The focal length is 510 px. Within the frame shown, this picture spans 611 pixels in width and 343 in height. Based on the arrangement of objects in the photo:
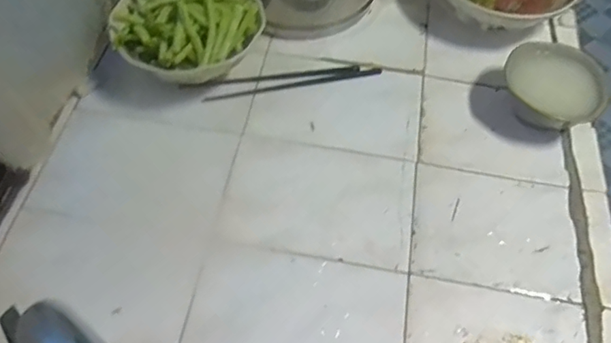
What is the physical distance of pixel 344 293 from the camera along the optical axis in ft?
1.795

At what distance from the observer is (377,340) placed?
0.525m

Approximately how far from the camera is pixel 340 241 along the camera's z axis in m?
0.581

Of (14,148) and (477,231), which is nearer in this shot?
(14,148)

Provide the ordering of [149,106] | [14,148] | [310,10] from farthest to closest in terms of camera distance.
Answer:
[310,10] > [149,106] > [14,148]

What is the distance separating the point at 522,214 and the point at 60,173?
1.826 feet

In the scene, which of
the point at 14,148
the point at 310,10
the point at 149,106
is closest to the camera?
the point at 14,148

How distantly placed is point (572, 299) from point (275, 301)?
32.1cm

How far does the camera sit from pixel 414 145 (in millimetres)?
654

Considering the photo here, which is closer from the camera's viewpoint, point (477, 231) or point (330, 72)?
point (477, 231)

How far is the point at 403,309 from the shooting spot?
543 mm

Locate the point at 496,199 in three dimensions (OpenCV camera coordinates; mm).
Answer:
(231, 33, 621)

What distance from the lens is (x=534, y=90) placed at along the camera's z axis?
0.633 m

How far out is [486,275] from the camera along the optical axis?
1.868 ft

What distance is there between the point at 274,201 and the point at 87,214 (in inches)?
8.69

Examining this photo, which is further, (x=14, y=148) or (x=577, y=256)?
(x=577, y=256)

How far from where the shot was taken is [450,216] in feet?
1.983

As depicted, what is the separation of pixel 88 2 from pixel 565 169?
2.075 feet

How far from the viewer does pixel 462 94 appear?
0.708 meters

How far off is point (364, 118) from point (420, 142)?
0.080 meters

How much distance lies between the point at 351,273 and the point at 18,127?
0.370 meters

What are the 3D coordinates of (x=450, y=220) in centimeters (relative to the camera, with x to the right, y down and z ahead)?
(17.0, 5.8, 60.1)

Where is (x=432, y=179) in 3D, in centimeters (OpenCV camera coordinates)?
(15.6, 1.0, 62.9)
